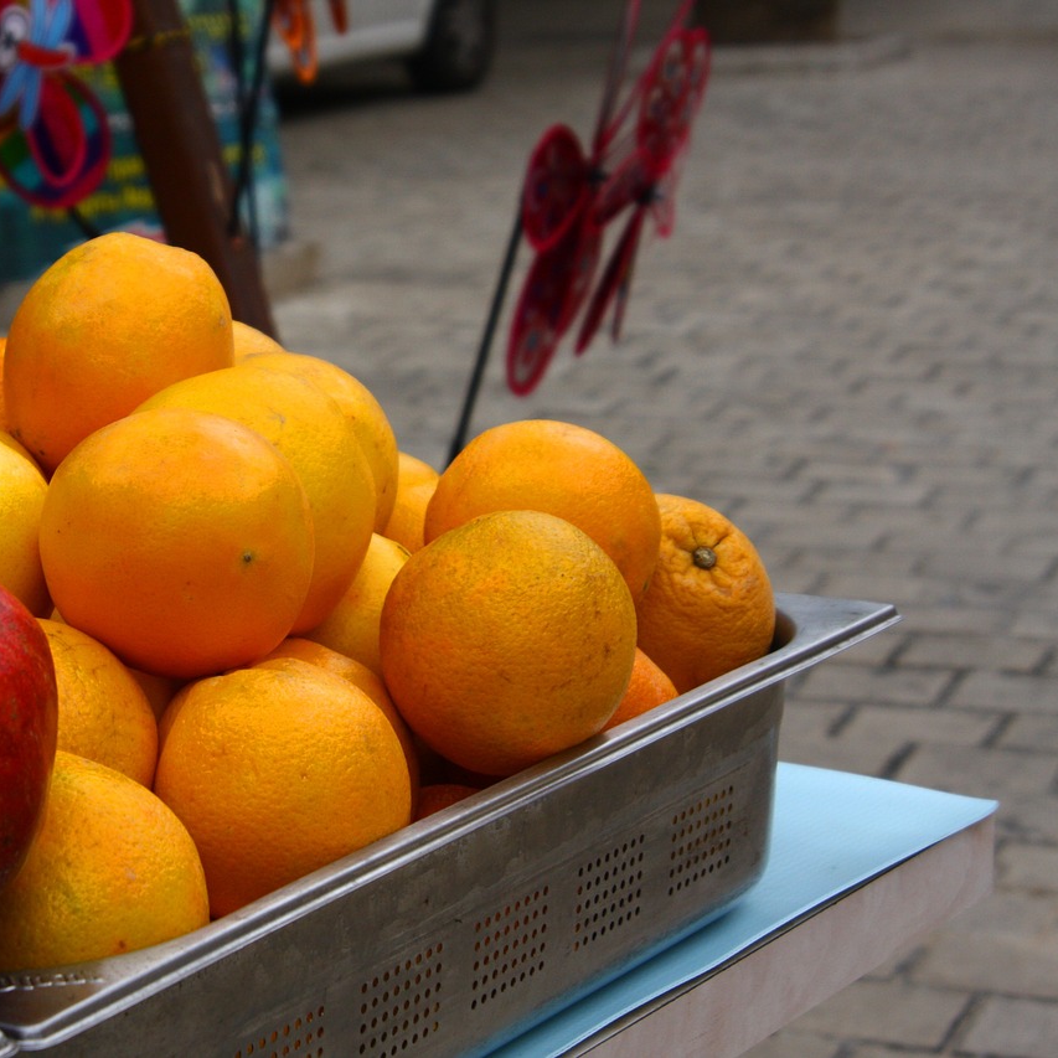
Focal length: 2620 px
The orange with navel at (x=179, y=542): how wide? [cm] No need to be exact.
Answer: 8 centimetres.
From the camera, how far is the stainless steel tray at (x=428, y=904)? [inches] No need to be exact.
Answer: 28 inches.
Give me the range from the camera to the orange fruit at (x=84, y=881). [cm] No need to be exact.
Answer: 68 centimetres.
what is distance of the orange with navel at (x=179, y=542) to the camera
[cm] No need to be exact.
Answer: 74 centimetres.
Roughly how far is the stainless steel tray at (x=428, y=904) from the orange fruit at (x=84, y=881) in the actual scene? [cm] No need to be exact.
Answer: 9 centimetres.
